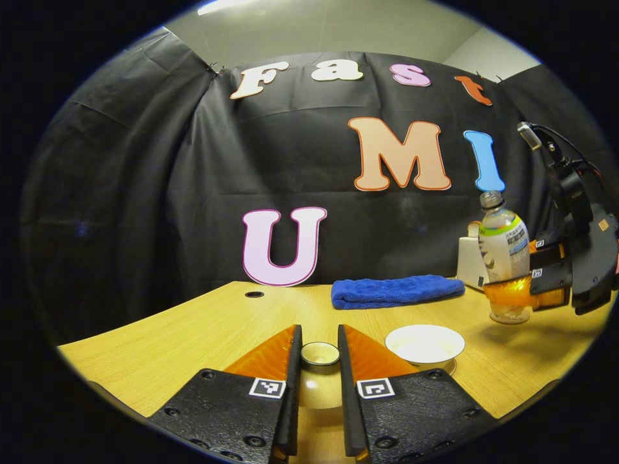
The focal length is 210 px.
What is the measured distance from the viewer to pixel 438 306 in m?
0.369

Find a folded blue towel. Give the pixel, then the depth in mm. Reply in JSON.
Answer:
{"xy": [397, 292], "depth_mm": 439}

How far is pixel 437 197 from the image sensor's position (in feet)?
2.063

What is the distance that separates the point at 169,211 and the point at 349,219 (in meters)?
0.656

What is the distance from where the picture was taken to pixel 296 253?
0.690m

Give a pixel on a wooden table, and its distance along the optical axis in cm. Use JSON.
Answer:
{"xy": [179, 328], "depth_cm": 27.4}

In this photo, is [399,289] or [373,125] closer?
[399,289]

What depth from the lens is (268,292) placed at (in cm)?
57.5

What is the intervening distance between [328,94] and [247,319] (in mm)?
965

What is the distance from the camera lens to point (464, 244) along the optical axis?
0.520 m

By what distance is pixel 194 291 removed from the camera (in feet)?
2.128

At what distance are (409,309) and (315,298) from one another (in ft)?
0.798

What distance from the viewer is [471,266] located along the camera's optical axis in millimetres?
464

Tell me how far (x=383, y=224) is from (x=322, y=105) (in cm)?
60.7

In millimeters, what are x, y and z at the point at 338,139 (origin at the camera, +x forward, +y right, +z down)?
(685, 104, -387)

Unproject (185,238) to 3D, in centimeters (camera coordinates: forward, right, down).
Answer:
(65.3, -45.1, 2.2)

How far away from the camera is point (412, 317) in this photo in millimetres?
337

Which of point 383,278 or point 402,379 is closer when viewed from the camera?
point 402,379

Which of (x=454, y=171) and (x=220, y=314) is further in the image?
(x=454, y=171)
